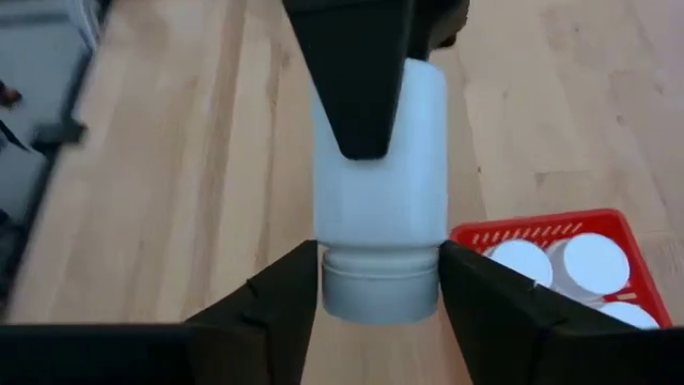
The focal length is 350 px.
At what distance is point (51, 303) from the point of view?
0.985ft

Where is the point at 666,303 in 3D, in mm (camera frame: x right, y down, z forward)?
(237, 79, 251)

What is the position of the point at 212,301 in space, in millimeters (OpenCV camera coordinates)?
(-109, 88, 286)

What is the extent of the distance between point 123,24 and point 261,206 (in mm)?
329

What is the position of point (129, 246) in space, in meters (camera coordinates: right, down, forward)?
(-0.195, 0.047, 0.313)

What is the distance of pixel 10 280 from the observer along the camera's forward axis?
1.020ft

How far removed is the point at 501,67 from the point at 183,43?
361mm

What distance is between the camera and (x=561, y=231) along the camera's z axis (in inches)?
9.16

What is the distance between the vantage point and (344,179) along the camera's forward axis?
9.1 centimetres

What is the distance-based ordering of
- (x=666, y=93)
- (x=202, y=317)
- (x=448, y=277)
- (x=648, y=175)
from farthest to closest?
1. (x=666, y=93)
2. (x=648, y=175)
3. (x=448, y=277)
4. (x=202, y=317)

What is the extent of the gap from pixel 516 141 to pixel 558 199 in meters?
0.062

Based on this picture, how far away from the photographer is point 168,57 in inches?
15.87

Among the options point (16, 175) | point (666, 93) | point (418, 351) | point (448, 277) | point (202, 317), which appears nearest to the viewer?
point (202, 317)

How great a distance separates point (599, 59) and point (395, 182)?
1.216 ft

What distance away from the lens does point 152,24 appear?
42.9cm

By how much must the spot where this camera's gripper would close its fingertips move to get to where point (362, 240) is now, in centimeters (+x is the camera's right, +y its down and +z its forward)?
(-0.5, -0.7, -1.9)

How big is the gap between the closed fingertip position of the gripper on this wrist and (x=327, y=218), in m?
0.024

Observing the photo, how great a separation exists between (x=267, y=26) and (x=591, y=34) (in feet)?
1.148

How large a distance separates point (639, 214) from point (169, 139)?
17.08 inches

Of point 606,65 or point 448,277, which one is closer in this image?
point 448,277

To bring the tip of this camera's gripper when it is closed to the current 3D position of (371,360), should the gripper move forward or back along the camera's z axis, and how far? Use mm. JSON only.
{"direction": "forward", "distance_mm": 148}

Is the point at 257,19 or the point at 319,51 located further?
the point at 257,19

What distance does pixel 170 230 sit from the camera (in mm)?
315

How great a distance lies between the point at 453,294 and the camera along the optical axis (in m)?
0.092

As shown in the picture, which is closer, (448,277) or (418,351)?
(448,277)

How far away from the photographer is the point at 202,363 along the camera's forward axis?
0.122 feet

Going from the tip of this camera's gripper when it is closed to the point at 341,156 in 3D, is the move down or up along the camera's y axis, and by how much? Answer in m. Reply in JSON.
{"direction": "up", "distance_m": 0.029}
